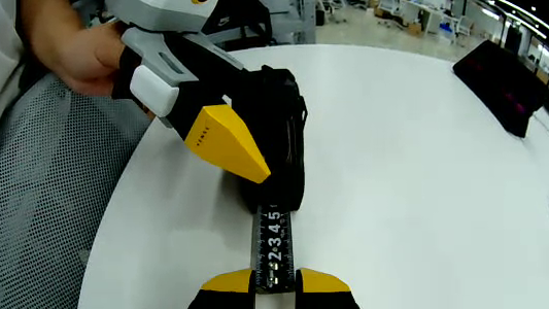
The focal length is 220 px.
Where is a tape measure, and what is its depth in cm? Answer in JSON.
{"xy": [271, 228], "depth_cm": 13.9}
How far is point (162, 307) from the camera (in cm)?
11.4
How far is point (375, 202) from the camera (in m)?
0.161
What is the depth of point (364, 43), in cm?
225.0
